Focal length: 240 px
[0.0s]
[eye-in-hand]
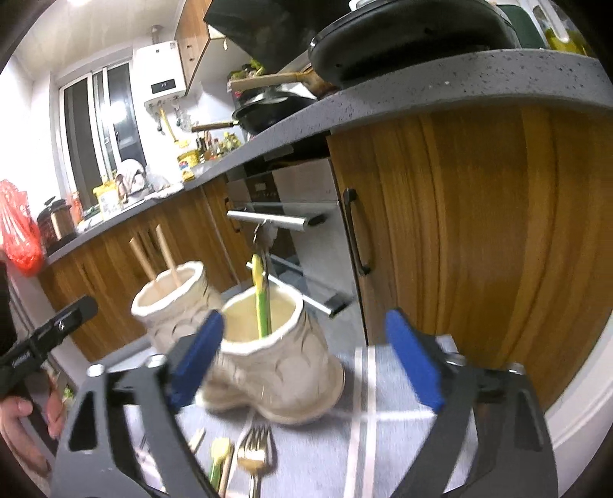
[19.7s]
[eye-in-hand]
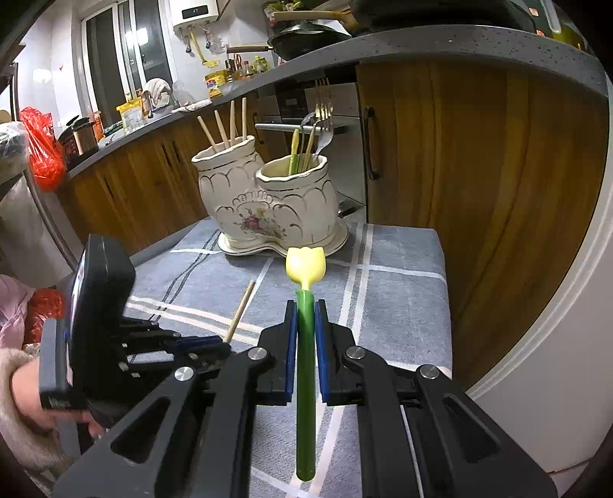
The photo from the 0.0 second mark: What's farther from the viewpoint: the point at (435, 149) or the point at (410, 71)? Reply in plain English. The point at (435, 149) is the more distant one.
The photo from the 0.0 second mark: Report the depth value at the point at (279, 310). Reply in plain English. The point at (279, 310) sits about 201 mm away.
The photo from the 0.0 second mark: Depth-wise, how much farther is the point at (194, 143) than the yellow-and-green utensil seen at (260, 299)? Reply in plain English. Around 1266 mm, I think.
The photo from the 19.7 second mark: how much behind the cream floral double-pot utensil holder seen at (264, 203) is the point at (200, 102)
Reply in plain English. My estimate is 765 mm.
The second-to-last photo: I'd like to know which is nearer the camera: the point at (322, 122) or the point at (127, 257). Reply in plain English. The point at (322, 122), by the look of it.
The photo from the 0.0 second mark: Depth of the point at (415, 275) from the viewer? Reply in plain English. 320 mm or so.
